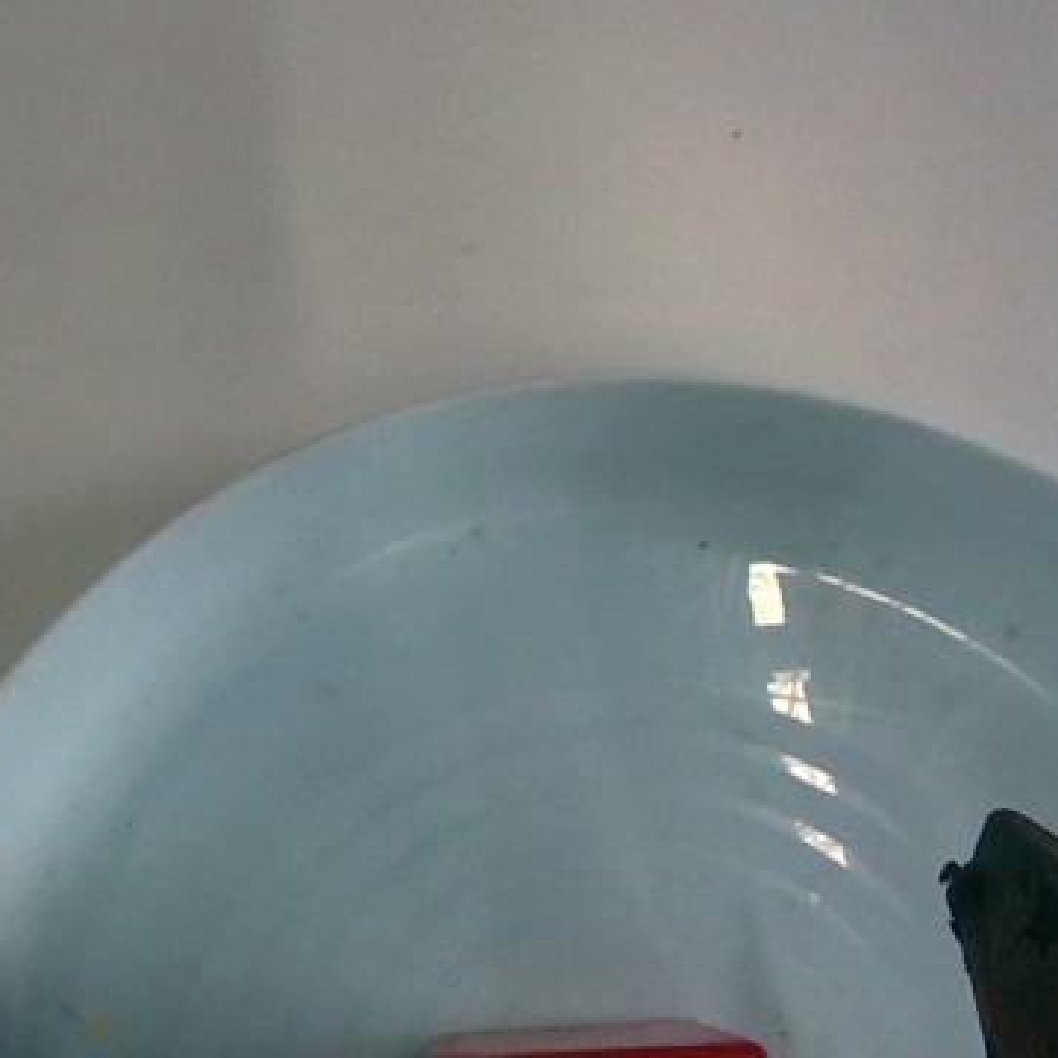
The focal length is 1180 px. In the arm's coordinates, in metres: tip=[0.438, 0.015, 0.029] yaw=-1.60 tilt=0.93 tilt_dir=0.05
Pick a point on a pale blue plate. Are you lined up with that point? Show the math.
Pale blue plate: at (580, 633)
Where the gripper would land if it went straight down: (487, 896)
Error right in the picture ≈ 0.013 m
Error up in the picture ≈ 0.033 m
Picture right, in the arm's axes = (cos(yaw), sin(yaw)) = (cos(-1.60), sin(-1.60)) = (-0.029, -1.000)
Picture up, in the arm's axes = (-sin(yaw), cos(yaw)) = (1.000, -0.029)
Move = error right × picture right + error up × picture up = 0.013 × (-0.029, -1.000) + 0.033 × (1.000, -0.029) = (0.033, -0.014) m
Target = tip + move = (0.438, 0.015) + (0.033, -0.014) = (0.471, 0.001) m
Length of the move = √(0.033² + (-0.014)²) = 0.036 m
Lined up (within 0.02 m)? 0.036 ≥ 0.02, so no
